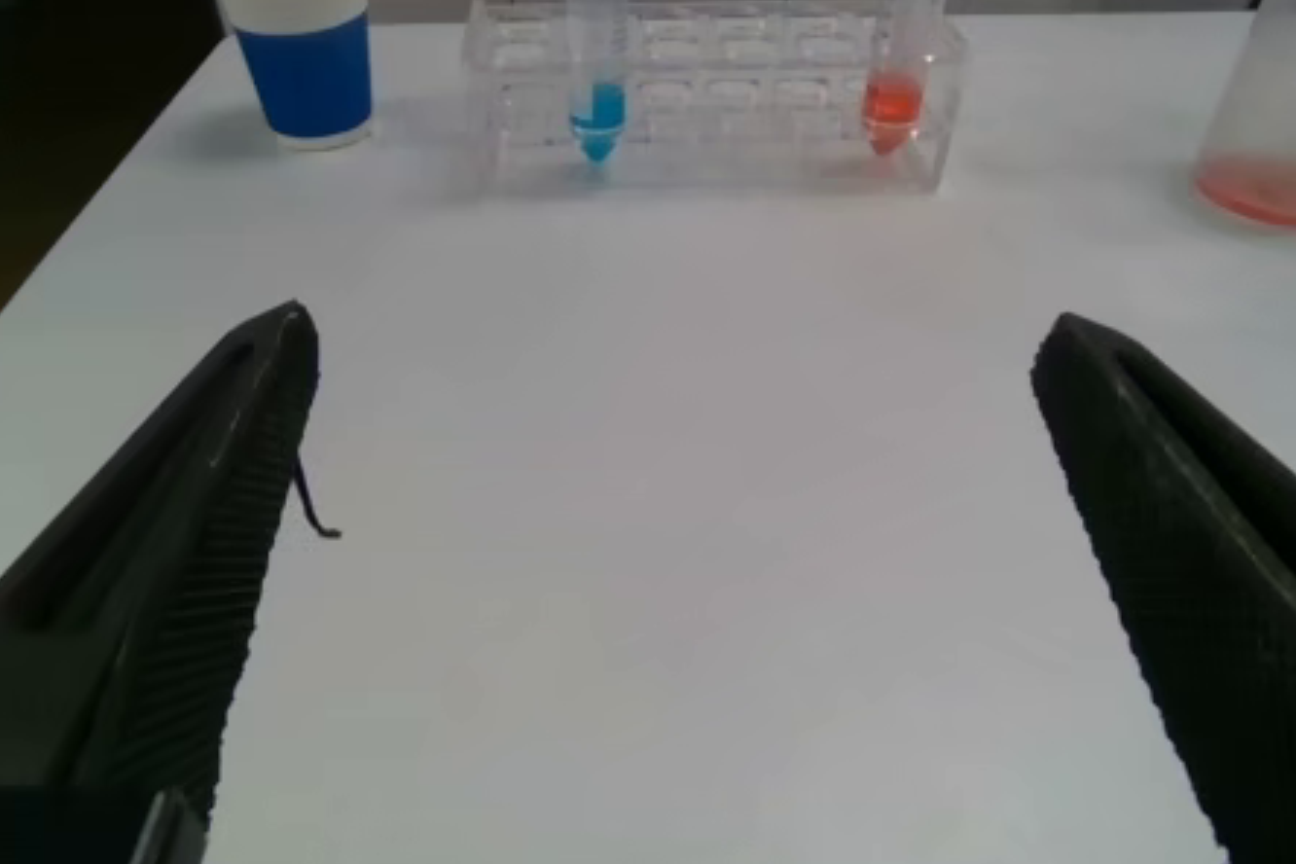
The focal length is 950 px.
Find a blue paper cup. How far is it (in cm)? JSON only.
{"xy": [290, 39], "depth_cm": 47.7}
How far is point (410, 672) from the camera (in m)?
0.278
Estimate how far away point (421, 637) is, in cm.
28.6
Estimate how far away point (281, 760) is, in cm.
25.8
